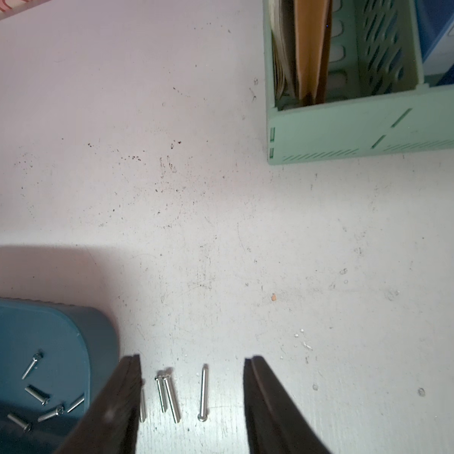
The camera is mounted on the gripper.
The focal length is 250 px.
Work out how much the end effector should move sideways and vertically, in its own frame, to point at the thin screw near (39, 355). left 18.5 cm, down 16.7 cm
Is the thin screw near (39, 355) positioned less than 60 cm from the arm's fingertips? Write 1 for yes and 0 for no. 1
